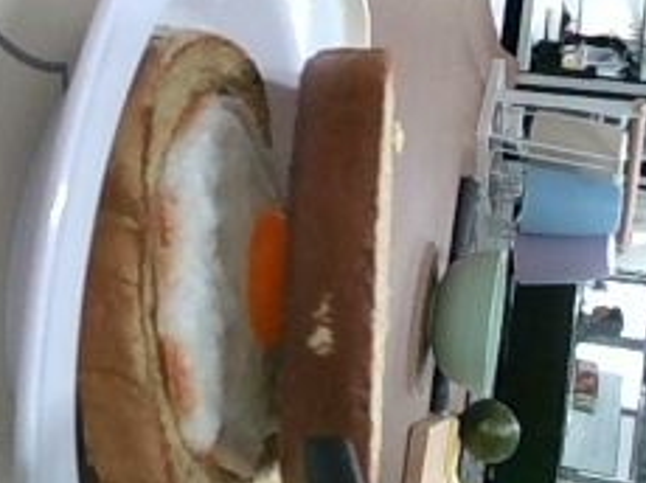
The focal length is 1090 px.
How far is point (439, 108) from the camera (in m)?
0.899
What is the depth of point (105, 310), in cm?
22.4
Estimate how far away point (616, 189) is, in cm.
122.0
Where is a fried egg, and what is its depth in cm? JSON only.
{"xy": [217, 276], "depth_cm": 24.4}
